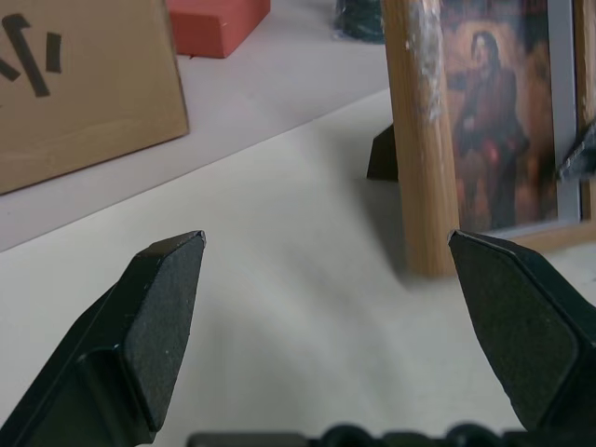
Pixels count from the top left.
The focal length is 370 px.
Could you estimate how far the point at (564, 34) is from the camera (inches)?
7.2 in
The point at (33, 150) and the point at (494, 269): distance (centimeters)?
27.1 cm
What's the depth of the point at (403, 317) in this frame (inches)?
7.3 in
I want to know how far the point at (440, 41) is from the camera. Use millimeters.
170 mm
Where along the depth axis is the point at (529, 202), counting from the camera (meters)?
0.196 m
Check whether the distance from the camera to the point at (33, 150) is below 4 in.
no
